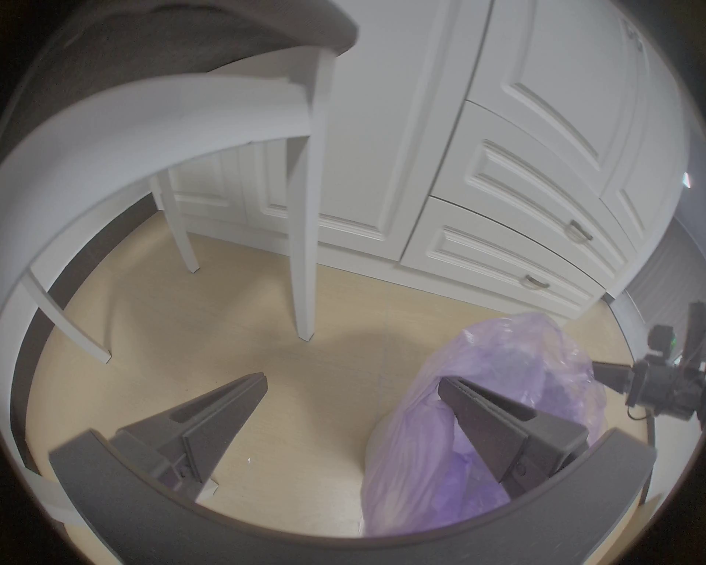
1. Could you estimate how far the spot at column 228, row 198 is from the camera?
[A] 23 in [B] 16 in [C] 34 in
B
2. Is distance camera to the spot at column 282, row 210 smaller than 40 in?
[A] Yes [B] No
A
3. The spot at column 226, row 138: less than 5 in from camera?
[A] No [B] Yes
B
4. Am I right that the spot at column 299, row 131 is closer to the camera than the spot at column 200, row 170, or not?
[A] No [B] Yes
B
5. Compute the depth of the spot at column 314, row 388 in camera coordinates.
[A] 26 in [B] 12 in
B
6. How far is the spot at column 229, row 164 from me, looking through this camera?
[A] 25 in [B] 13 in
B
